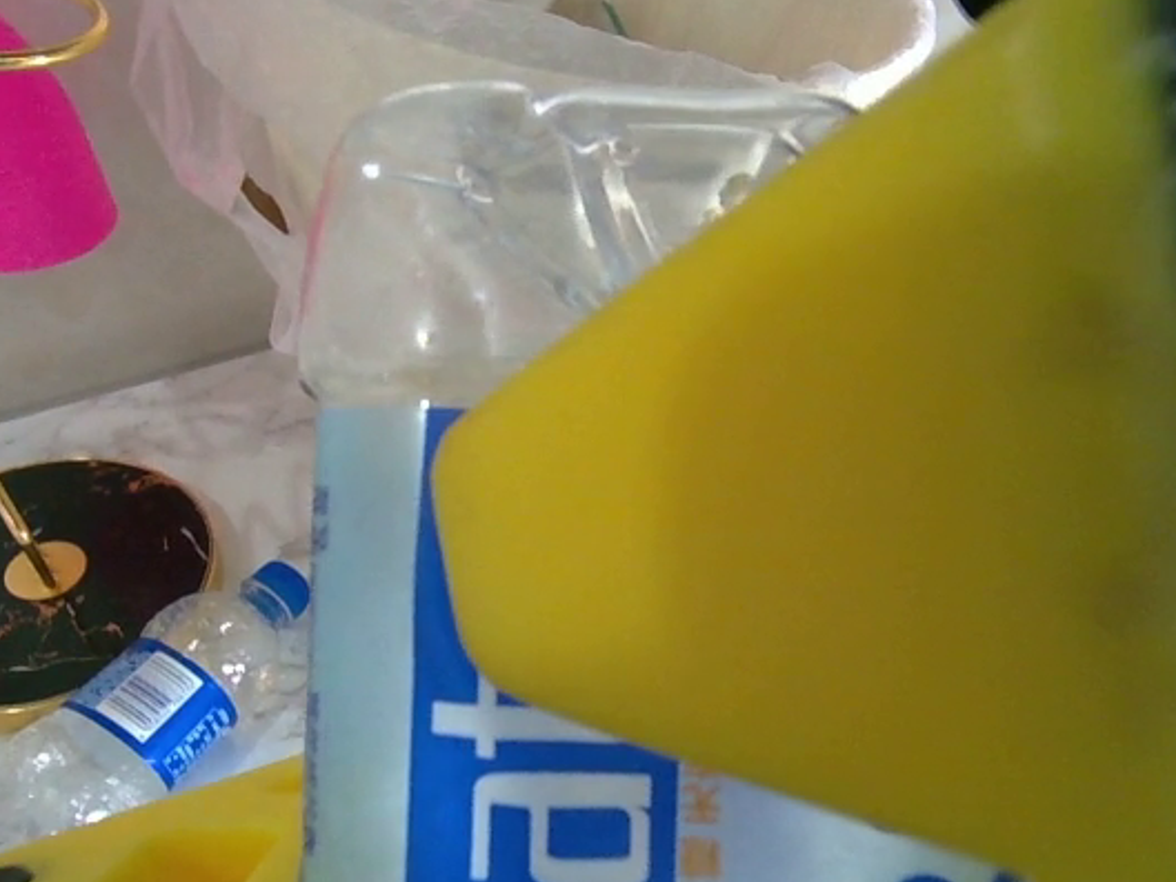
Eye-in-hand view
Question: In the robot's view, is the blue-and-white label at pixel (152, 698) wider than 7 cm?
Answer: no

Question: i want the blue-capped bottle at pixel (118, 747) where the blue-and-white label at pixel (152, 698) is. how far left/right, up/down and forward/back in camera terms?
Answer: right: 0.7 cm, up: 1.7 cm, forward: 1.1 cm

